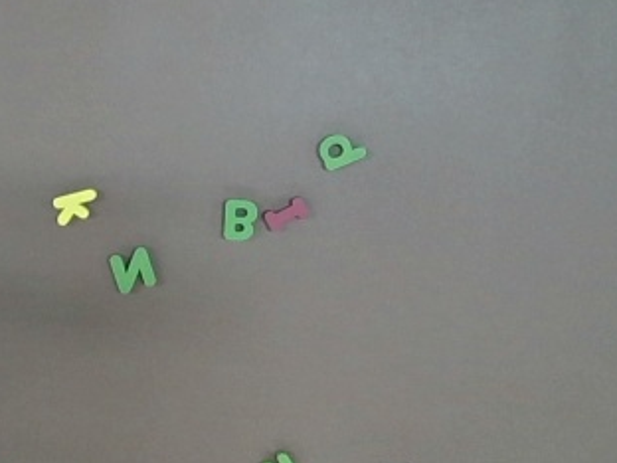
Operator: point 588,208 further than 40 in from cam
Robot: nope
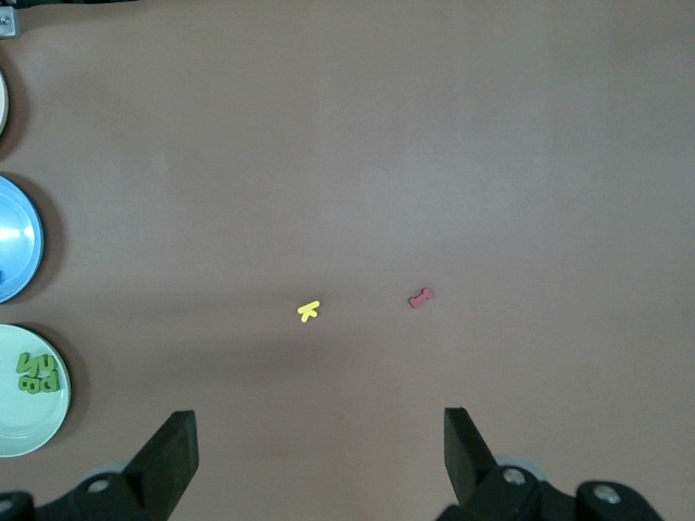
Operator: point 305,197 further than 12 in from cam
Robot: yep
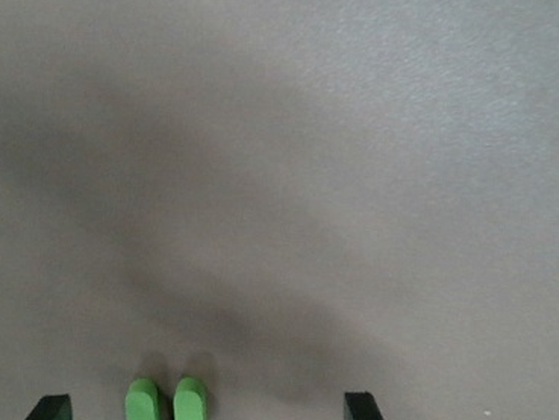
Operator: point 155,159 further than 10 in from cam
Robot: nope
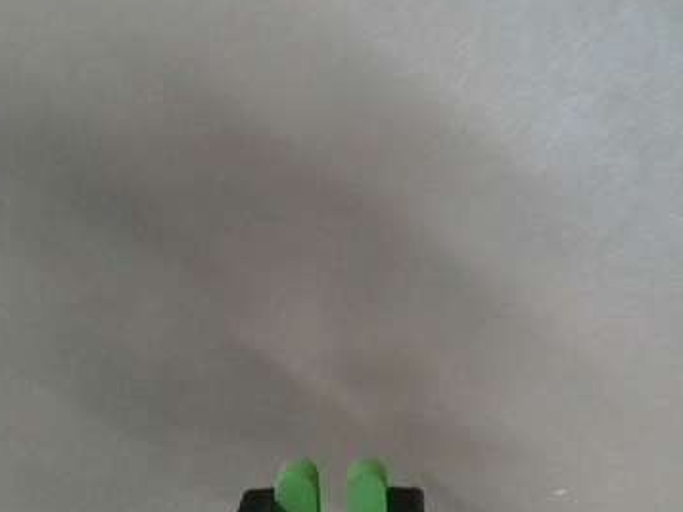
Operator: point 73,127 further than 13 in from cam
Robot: nope
